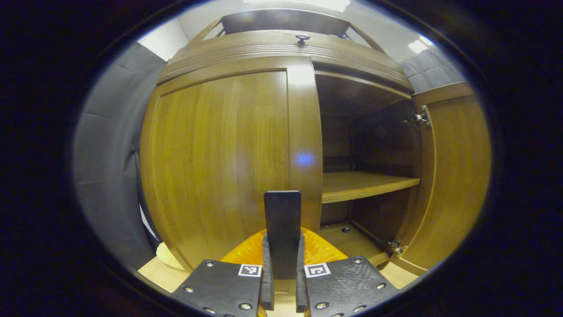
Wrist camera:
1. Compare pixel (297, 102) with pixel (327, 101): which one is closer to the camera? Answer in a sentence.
It looks like pixel (297, 102) is nearer.
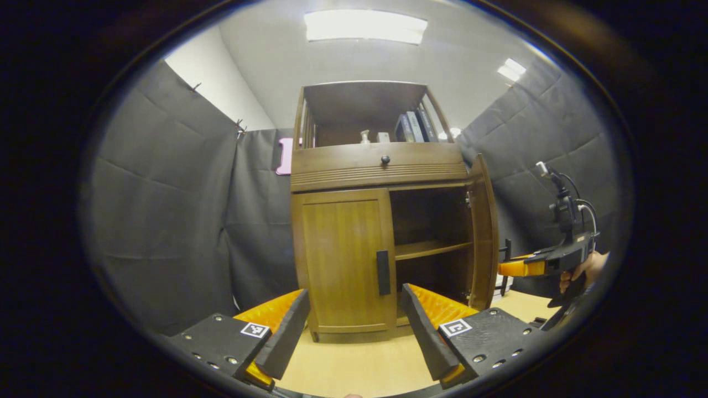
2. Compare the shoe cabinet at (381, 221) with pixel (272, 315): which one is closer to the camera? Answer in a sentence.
It looks like pixel (272, 315) is nearer.
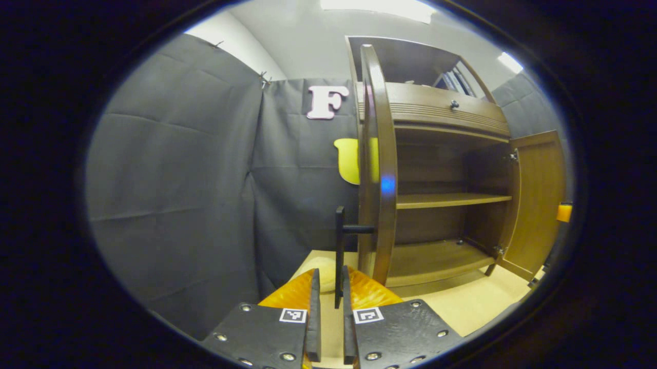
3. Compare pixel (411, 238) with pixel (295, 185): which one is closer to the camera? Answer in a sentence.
It looks like pixel (411, 238) is nearer.
